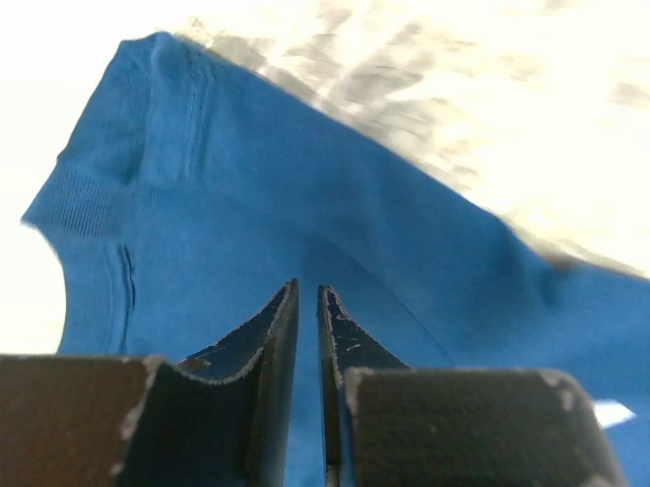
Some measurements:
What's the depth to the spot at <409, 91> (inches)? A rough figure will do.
I'd estimate 6 inches.
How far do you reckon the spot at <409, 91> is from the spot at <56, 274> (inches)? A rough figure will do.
Somewhere around 6 inches.
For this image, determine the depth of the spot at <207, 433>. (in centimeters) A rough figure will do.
It's 5 centimeters away.
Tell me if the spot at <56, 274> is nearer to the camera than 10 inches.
yes
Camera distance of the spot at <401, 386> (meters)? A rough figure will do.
About 0.03 meters from the camera.
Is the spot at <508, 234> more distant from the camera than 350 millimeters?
no
